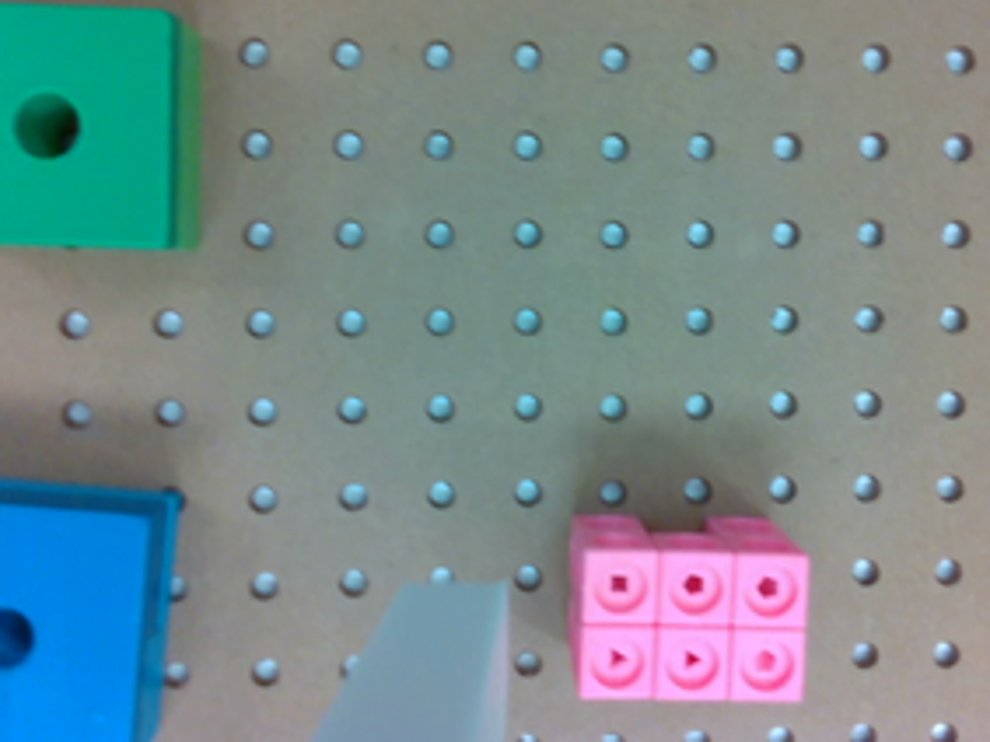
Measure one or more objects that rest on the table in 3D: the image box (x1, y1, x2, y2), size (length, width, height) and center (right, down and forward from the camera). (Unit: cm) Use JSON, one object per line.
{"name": "pink plastic block", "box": [570, 514, 658, 626], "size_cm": [2.2, 2.1, 4.0], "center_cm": [3.1, 5.3, 29.9]}
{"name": "pink plastic block", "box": [707, 518, 812, 630], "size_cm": [2.3, 2.1, 4.0], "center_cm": [7.2, 5.4, 29.9]}

